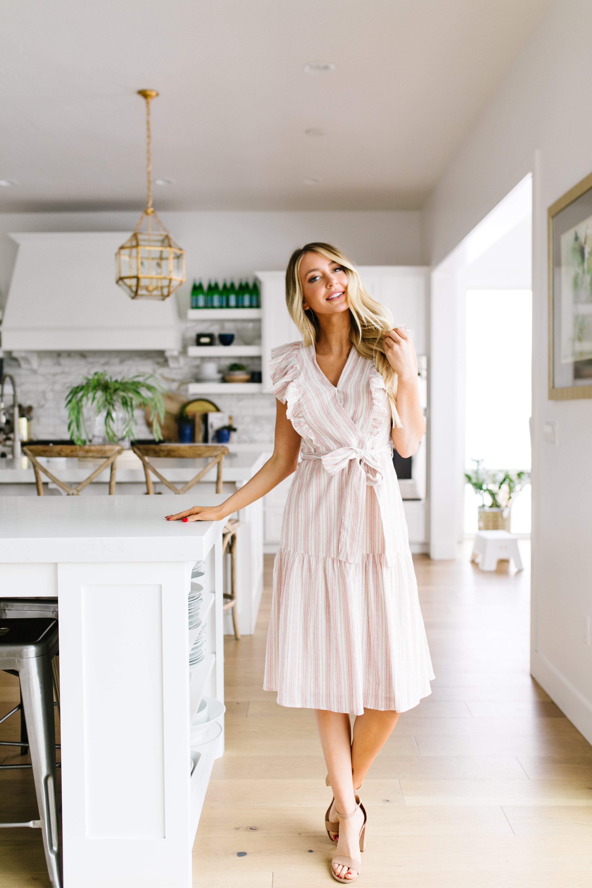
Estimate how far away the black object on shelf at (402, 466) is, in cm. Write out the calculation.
Endpoints: (398, 452), (398, 479)
Actual span ≈ 21.2 cm
Apparent span = 479 − 452 = 27 px
Focal length ≈ 690 px
Depth = focal length × actual span ÷ apparent span = 690 × 21.2 ÷ 27 = 541.8 cm
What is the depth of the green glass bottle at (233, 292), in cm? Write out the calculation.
Endpoints: (232, 280), (233, 308)
Actual span ≈ 22.9 cm
Apparent span = √((233 − 232)² + (308 − 280)²) = 28 px
Depth = focal length × actual span ÷ apparent span = 690 × 22.9 ÷ 28 = 564.3 cm
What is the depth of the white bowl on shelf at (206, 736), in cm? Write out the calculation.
Endpoints: (190, 738), (221, 729)
Actual span ≈ 9.2 cm
Apparent span = √((221 − 190)² + (738 − 729)²) = 32 px
Depth = focal length × actual span ÷ apparent span = 690 × 9.2 ÷ 32 = 198.4 cm
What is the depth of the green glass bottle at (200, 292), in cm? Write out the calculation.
Endpoints: (200, 280), (199, 308)
Actual span ≈ 23.2 cm
Apparent span = √((200 − 199)² + (308 − 280)²) = 28 px
Depth = focal length × actual span ÷ apparent span = 690 × 23.2 ÷ 28 = 571.7 cm
